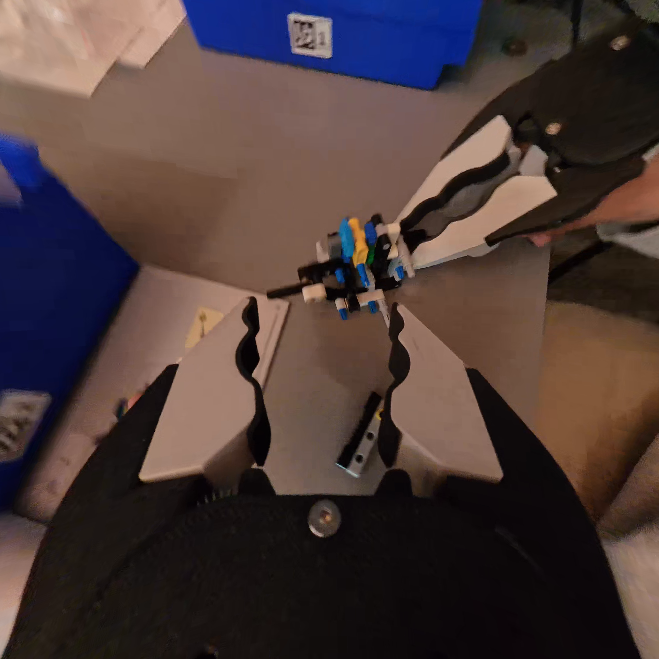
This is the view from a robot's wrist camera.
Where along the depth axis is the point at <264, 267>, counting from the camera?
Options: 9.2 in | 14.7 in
9.2 in
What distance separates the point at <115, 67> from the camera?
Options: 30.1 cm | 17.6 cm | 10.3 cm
30.1 cm
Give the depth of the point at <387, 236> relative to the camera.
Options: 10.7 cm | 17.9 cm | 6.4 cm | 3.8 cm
17.9 cm
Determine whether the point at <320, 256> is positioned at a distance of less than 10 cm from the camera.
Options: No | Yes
No
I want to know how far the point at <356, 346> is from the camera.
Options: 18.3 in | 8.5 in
8.5 in
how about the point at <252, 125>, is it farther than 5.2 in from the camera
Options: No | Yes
Yes
